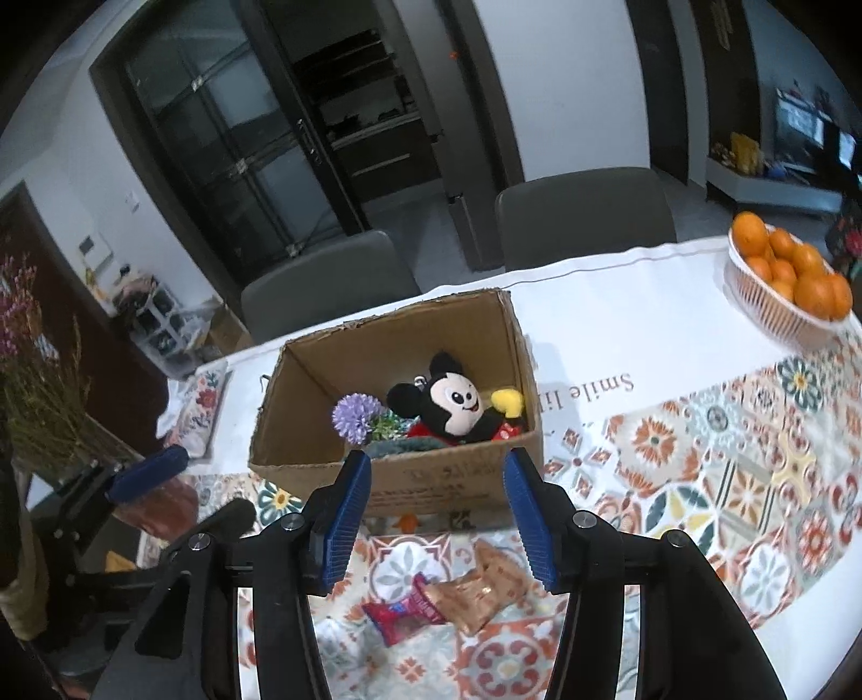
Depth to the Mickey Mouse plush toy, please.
The camera is separated from the Mickey Mouse plush toy by 29.8cm.
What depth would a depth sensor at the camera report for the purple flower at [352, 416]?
Measured from the camera, the purple flower at [352, 416] is 34.7cm away.
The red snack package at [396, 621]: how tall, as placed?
As it sits, the red snack package at [396, 621] is 3.4cm tall.
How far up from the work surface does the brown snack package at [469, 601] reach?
The brown snack package at [469, 601] stands 3.8cm high.
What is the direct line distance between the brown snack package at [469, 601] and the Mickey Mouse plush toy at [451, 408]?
The brown snack package at [469, 601] and the Mickey Mouse plush toy at [451, 408] are 17.6cm apart.
